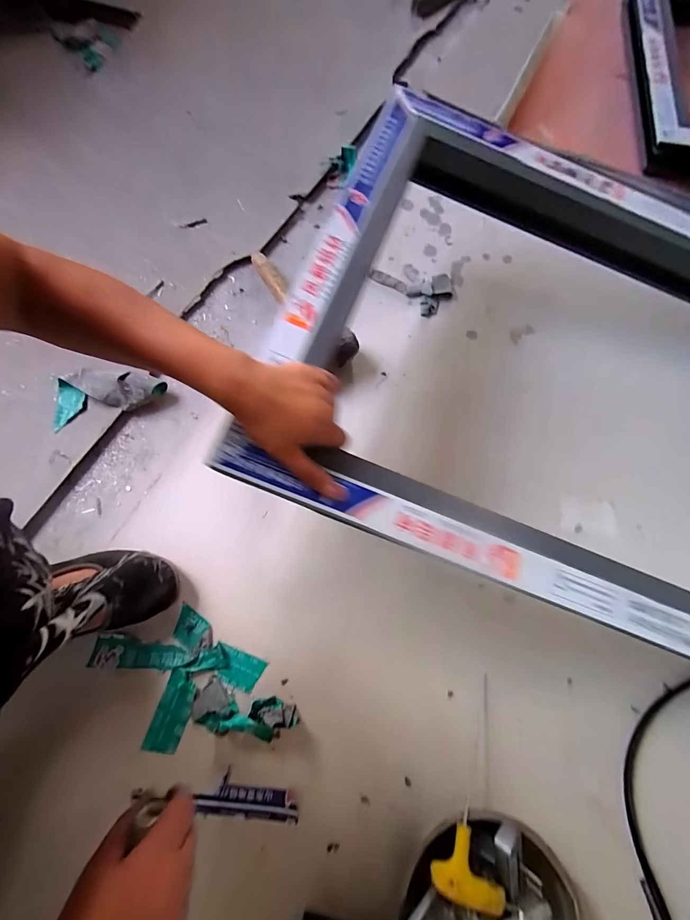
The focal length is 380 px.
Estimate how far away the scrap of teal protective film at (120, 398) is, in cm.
56.6
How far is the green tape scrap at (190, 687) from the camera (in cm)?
46.5
